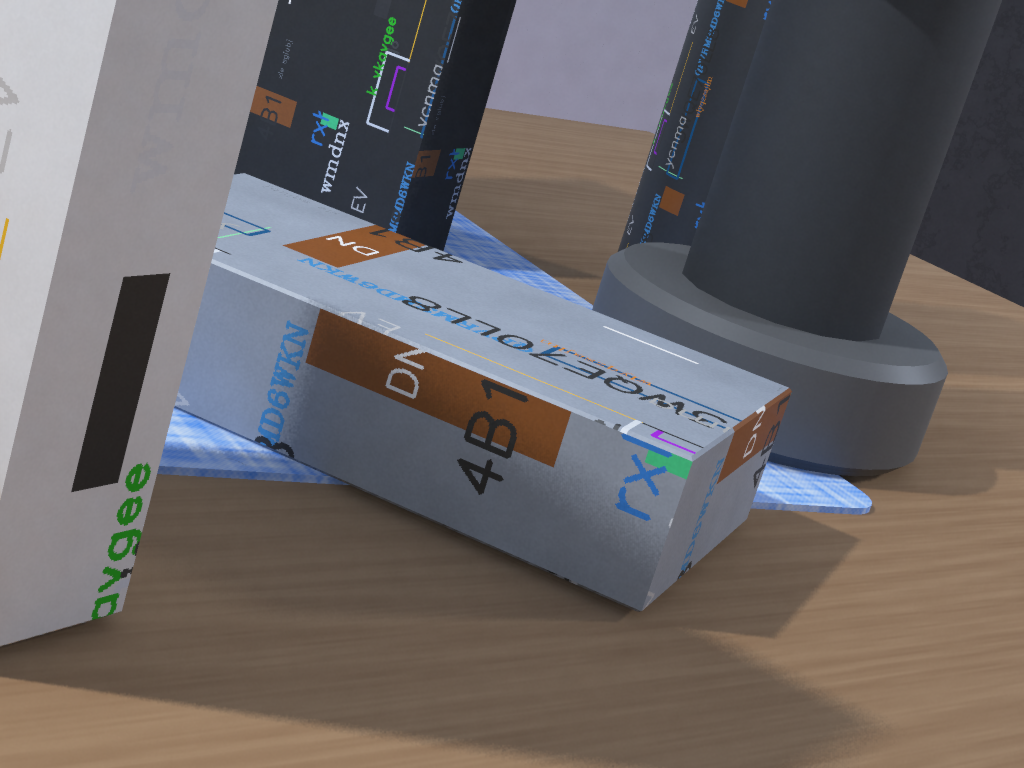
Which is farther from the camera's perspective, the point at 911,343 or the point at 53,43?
the point at 911,343

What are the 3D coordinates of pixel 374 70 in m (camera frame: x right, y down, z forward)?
(-0.044, -0.101, 0.638)

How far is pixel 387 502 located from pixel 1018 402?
0.355 meters

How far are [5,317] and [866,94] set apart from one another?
30.7 centimetres

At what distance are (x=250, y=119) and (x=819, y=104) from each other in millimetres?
204

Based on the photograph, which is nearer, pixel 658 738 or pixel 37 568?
pixel 37 568

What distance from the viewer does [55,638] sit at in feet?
1.135

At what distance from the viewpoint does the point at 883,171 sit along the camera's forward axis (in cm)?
55.9

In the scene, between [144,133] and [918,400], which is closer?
[144,133]

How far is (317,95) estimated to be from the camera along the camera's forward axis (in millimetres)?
649

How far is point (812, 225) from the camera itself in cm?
56.2

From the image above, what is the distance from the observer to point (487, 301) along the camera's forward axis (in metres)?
0.490

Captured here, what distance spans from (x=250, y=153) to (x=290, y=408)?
230 mm

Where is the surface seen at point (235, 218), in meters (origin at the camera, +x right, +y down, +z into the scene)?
(-0.069, -0.041, 0.495)

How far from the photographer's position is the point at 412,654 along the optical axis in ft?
1.252

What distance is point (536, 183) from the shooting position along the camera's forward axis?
86.0 centimetres

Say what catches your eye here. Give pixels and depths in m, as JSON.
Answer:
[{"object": "box", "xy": [474, 396], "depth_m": 0.434}]

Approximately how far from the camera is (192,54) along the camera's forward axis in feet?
1.025
